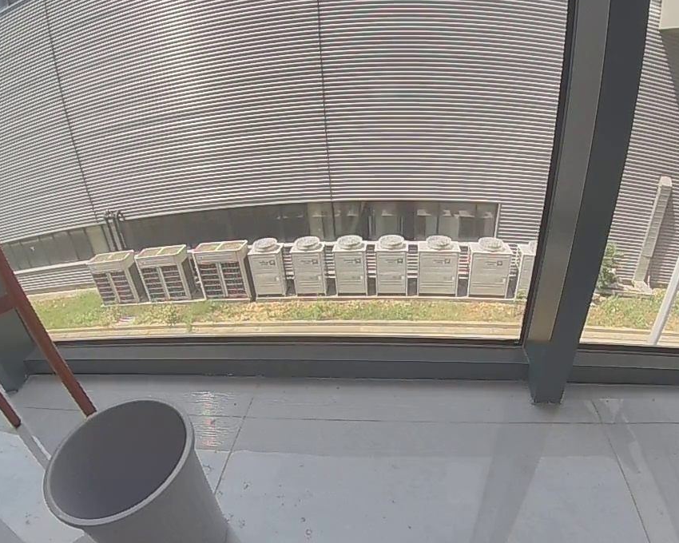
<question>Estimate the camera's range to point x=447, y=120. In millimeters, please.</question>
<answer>780 millimeters.</answer>
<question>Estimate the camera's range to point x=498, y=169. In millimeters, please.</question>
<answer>799 millimeters.</answer>
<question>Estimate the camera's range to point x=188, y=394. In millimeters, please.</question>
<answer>952 millimeters.</answer>
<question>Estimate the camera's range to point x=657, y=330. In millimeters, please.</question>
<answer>849 millimeters.</answer>
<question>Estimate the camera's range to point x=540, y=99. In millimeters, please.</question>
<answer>731 millimeters.</answer>
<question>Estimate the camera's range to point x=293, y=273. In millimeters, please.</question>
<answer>963 millimeters.</answer>
